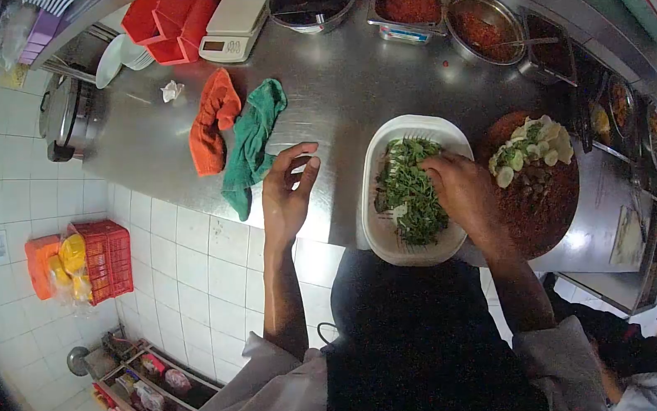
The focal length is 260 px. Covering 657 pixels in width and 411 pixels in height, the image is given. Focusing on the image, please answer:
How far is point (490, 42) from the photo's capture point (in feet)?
1.34

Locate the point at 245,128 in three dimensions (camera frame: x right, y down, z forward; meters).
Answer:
(-0.185, -0.166, 0.524)

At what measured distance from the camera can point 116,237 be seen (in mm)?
1452

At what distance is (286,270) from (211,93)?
451 mm

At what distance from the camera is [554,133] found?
0.38 m

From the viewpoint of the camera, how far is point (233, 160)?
0.54m

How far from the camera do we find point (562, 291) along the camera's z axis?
1.04 m

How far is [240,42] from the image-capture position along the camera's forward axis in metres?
0.50

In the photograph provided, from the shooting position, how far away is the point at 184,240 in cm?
156.0

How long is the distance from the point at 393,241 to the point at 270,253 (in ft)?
0.83

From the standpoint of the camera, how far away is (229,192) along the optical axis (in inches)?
21.80

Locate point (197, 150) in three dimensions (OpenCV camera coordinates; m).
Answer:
(-0.308, -0.124, 0.533)

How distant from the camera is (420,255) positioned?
0.42 m

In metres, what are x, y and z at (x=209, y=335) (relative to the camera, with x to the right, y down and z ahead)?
(-0.893, 0.986, 1.585)

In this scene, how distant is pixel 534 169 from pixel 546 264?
11.09 inches

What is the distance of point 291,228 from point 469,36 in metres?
0.55

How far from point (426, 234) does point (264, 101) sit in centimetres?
44.3
